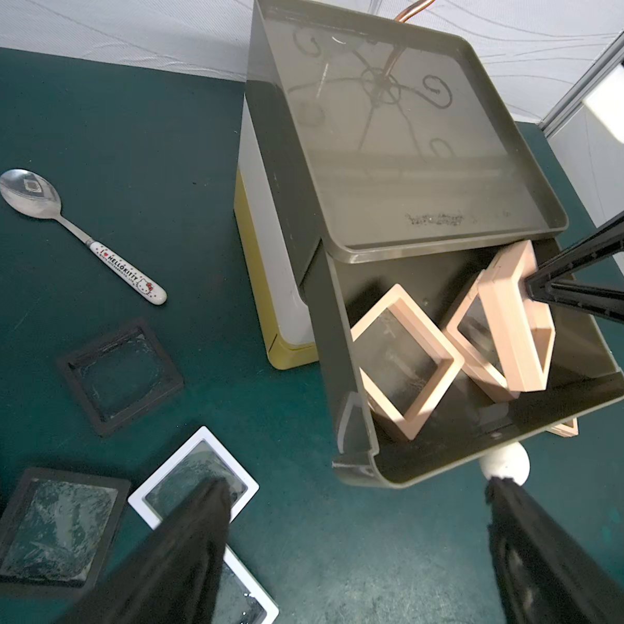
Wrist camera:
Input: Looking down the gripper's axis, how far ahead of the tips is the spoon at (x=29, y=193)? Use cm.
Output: 26.3 centimeters.
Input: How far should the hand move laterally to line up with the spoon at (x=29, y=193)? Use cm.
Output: 30.0 centimeters left.
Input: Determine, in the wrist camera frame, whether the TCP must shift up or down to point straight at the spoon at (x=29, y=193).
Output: Up.
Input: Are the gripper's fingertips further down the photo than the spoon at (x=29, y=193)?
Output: Yes.
